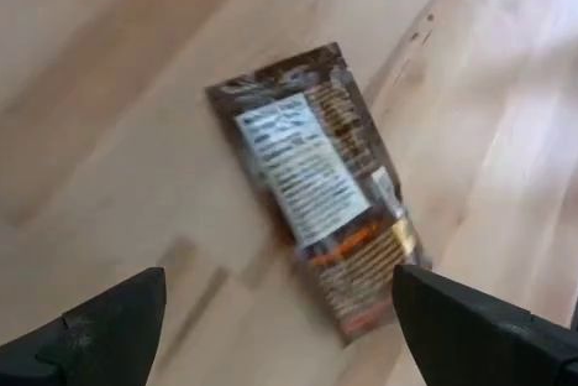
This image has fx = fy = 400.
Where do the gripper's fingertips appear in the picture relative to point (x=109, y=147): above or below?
Below.
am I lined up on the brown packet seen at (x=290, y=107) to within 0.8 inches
No.
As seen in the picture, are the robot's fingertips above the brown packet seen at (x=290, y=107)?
No.
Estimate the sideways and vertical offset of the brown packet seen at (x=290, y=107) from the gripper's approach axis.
Right: 0.6 inches, then up: 1.5 inches.
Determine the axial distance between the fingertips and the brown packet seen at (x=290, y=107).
3.7 inches.
